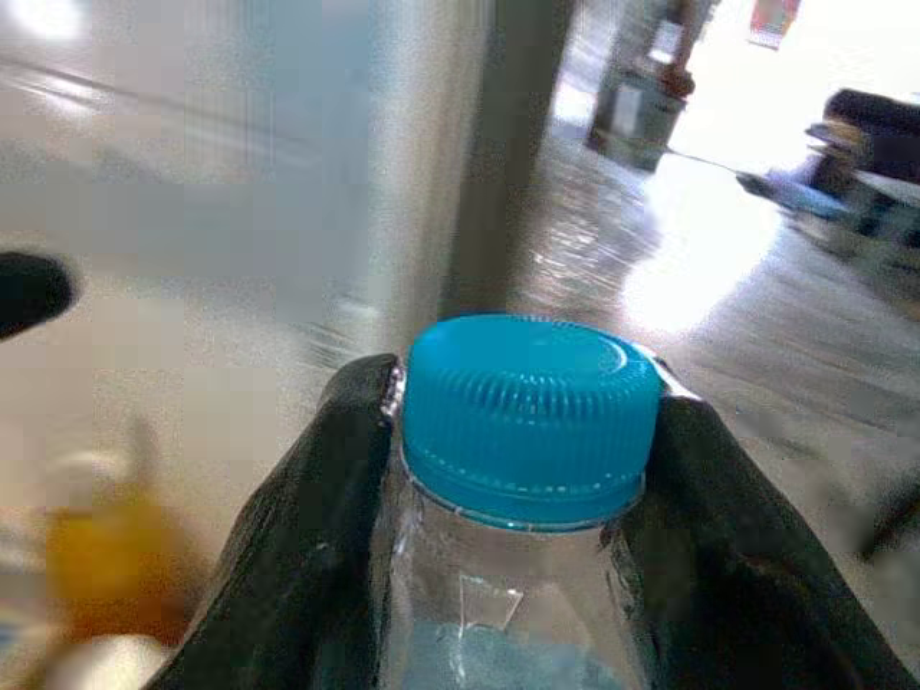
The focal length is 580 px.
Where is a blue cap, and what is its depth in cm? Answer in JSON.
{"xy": [528, 416], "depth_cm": 6.2}
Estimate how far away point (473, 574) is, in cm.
7.5
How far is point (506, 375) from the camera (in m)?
0.06
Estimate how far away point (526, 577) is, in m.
0.07
